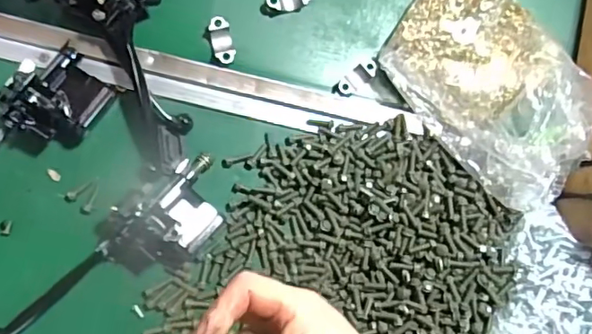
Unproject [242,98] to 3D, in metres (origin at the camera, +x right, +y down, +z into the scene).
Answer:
(-0.050, -0.064, 0.515)

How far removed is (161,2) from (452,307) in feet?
1.267

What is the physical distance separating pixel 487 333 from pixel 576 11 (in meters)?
0.336

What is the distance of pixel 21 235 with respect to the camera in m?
0.496

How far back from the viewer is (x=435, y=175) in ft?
1.664

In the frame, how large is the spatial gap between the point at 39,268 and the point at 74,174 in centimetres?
8.9

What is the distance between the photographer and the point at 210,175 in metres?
0.512

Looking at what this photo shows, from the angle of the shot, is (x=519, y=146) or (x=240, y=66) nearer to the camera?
(x=519, y=146)

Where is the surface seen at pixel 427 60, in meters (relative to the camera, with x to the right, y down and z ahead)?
(0.122, -0.099, 0.511)

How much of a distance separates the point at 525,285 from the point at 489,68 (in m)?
0.200

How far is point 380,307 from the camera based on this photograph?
1.617 feet

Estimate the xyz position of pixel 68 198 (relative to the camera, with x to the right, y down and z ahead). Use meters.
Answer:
(-0.208, 0.029, 0.502)

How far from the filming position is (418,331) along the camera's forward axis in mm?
486

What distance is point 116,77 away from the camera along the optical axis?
0.512 metres

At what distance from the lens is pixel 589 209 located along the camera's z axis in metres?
0.474

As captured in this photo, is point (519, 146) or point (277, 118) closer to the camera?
point (519, 146)

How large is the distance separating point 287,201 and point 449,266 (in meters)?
0.156

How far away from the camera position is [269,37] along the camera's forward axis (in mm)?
528

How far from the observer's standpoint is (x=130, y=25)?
483mm

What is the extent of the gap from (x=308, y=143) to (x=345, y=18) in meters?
0.129
